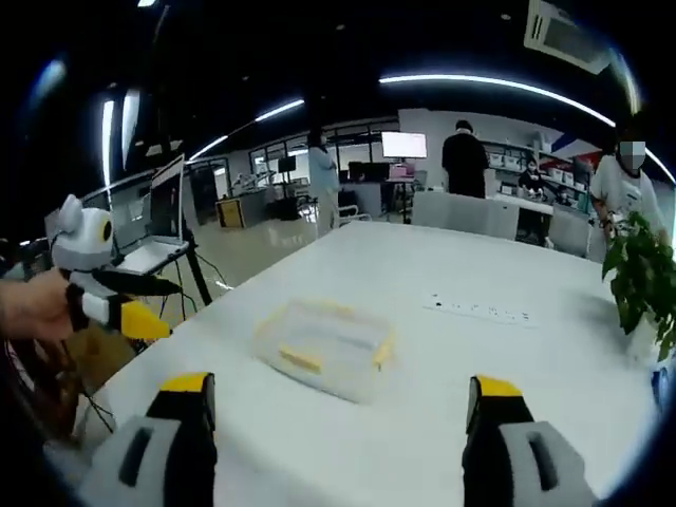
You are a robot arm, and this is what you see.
shallower of the table located at (x=507, y=358) and the power strip located at (x=477, y=308): The table.
nearer of the spot at pixel (x=387, y=202) and the spot at pixel (x=443, y=326): The spot at pixel (x=443, y=326).
the container located at (x=325, y=346) camera range: 36.1 cm.
depth to the spot at pixel (x=360, y=456): 18.6 cm.
the spot at pixel (x=385, y=269) distance from viewpoint: 60.3 cm.
the container located at (x=325, y=346)–the spot at pixel (x=285, y=118) distance: 606.8 cm.
the spot at pixel (x=285, y=118) depth value: 465.3 cm.
